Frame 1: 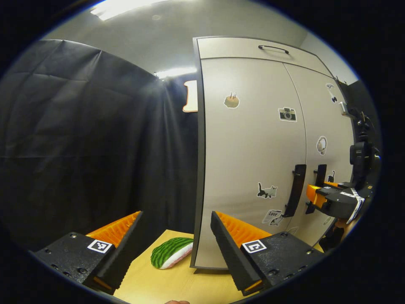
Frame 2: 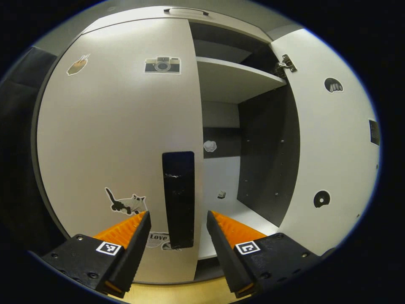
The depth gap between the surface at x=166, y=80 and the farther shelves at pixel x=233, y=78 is 12.7cm.
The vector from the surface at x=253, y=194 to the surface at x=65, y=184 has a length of 50.7cm.
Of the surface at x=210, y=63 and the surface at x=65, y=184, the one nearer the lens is the surface at x=65, y=184.
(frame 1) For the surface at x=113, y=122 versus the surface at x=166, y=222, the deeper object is the surface at x=166, y=222.
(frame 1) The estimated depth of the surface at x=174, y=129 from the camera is 98.4cm.
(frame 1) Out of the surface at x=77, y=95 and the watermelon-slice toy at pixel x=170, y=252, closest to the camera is the surface at x=77, y=95.
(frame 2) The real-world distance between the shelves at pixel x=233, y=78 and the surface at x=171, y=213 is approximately 32.0cm.
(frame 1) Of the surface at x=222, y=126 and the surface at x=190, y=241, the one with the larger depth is the surface at x=190, y=241.
